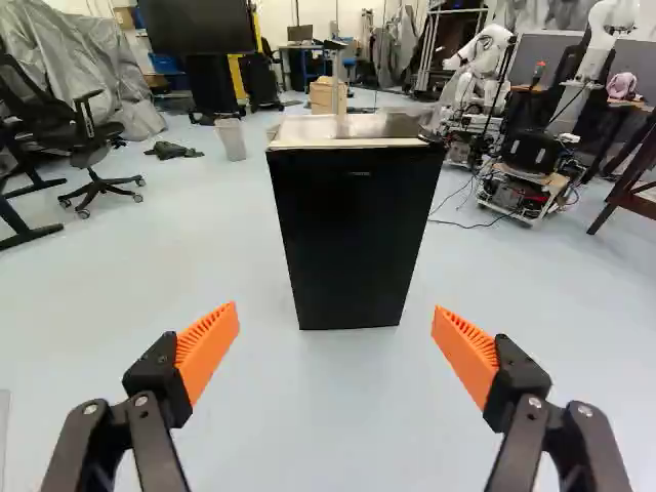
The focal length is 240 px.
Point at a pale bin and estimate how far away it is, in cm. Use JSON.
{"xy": [230, 139], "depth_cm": 259.8}
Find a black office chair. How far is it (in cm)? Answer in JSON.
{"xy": [91, 155], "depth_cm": 171.4}
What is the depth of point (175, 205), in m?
1.979
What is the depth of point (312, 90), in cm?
355.3
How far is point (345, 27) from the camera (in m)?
6.772
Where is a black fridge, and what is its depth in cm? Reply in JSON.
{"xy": [354, 236], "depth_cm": 77.1}
